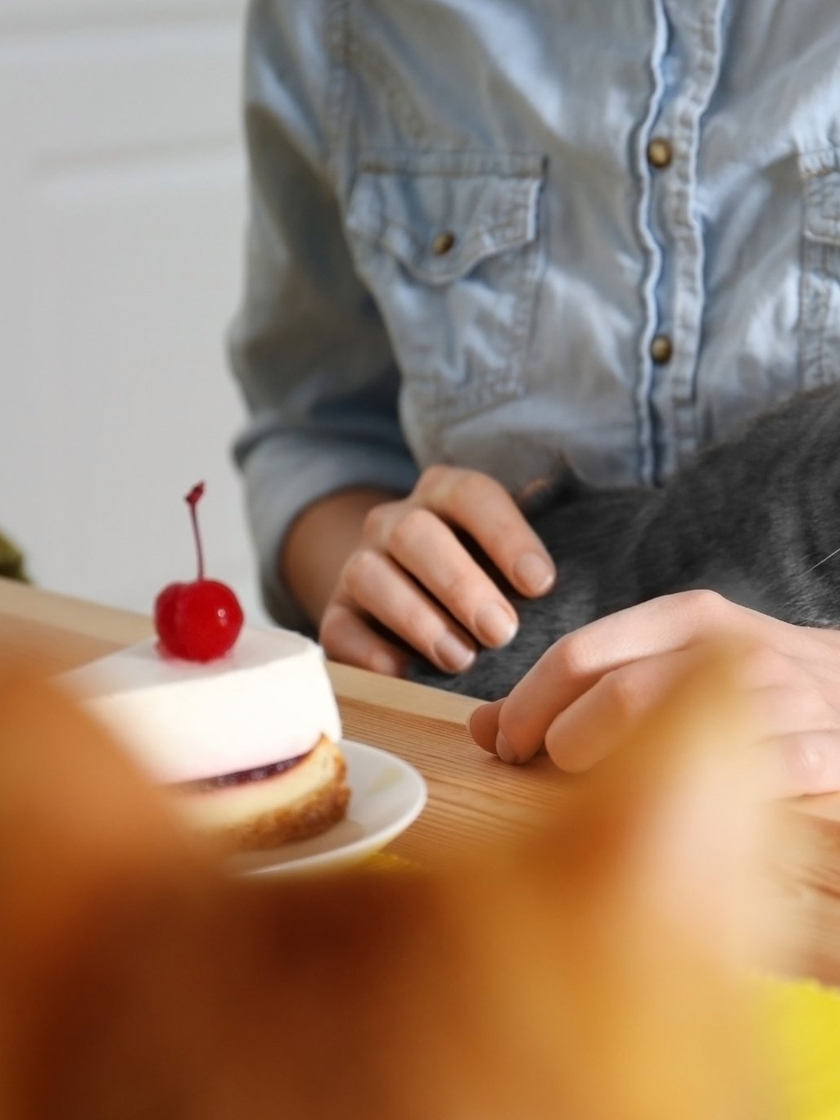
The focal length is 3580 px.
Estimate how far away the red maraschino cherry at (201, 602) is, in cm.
111.5
